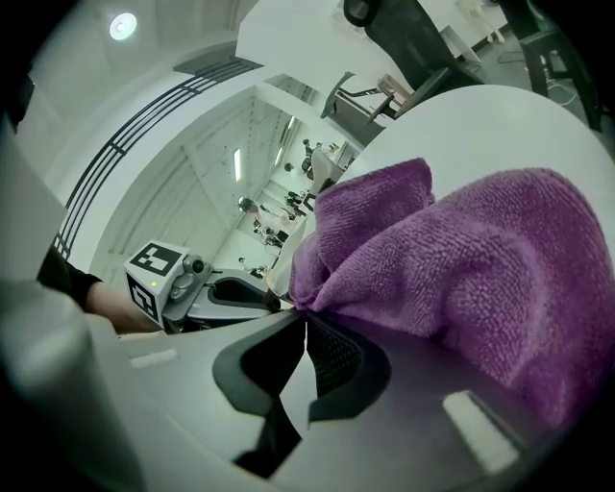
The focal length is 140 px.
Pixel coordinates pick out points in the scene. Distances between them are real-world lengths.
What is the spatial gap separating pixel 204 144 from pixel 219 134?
42.5 cm

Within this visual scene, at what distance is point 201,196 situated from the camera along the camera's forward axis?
2.907 m

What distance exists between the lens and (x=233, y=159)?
2872 millimetres

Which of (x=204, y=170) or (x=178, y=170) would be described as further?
(x=204, y=170)

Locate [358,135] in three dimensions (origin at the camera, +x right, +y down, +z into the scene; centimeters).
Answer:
(72.2, -145.6, 171.8)

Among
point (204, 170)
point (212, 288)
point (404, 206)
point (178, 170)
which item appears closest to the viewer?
point (404, 206)

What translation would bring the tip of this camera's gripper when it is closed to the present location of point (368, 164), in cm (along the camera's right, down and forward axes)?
(14.0, -21.7, 17.5)

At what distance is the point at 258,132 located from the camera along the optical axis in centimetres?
348.4

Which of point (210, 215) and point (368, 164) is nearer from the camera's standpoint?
point (368, 164)

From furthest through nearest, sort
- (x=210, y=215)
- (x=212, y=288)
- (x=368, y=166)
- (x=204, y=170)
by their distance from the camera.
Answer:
(x=210, y=215), (x=204, y=170), (x=368, y=166), (x=212, y=288)

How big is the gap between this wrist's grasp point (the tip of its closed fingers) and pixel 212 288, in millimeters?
103

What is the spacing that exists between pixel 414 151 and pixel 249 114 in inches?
156.27

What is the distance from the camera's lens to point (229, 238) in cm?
548.4

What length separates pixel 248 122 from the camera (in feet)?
9.110

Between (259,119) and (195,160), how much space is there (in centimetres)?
223.3

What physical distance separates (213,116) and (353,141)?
2.371m

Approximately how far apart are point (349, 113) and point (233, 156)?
251.3cm

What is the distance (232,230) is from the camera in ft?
18.417

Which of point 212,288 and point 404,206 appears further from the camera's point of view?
point 212,288

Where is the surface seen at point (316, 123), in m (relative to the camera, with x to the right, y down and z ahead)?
(0.166, -2.037, 2.141)

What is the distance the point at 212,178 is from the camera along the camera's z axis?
9.545 feet

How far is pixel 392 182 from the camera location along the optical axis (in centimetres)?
7.2

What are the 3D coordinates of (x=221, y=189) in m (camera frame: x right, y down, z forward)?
(-2.344, -1.385, 3.548)

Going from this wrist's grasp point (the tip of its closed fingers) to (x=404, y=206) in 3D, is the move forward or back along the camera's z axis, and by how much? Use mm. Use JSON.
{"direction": "back", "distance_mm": 32}

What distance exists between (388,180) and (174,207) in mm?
3424

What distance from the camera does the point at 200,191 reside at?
9.137 ft

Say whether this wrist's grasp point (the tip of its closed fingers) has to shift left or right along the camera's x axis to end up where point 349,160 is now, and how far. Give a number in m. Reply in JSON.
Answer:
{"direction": "right", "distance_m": 0.764}
